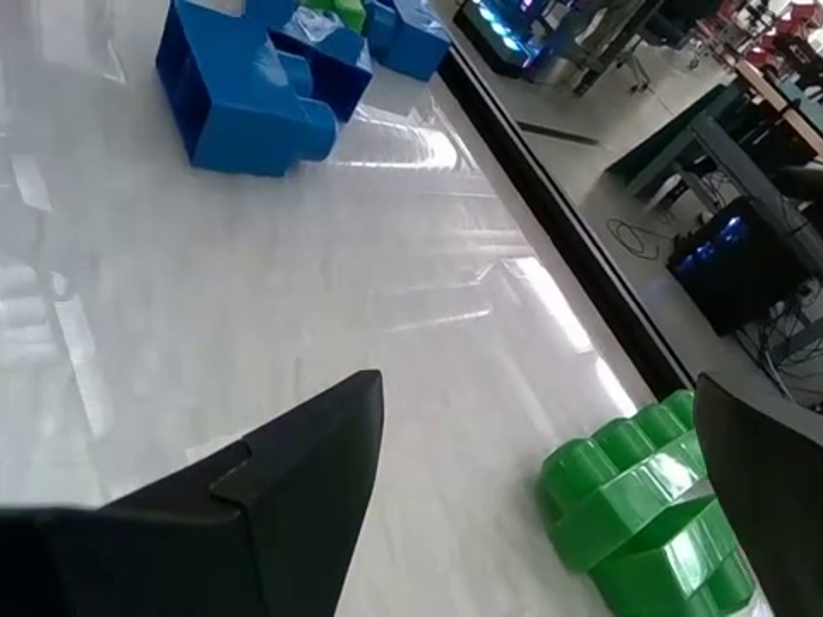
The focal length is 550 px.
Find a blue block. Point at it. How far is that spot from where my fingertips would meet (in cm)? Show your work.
Where the fingertips would meet: at (537, 400), depth ≈ 10.9 cm
Blue block: at (414, 53), depth ≈ 36.6 cm
Ahead = object depth - fingertip depth = 36.6 - 10.9 = 25.7 cm
Right of the fingertips ≈ -5.7 cm
Down from the fingertips ≈ -18.6 cm
Distance = sqrt(ahead^2 + right^2 + down^2) = sqrt(25.7^2 + (-5.7)^2 + (-18.6)^2) = 32.2 cm
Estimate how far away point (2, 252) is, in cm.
15.8
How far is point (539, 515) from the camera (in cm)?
21.4
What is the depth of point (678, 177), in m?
3.24
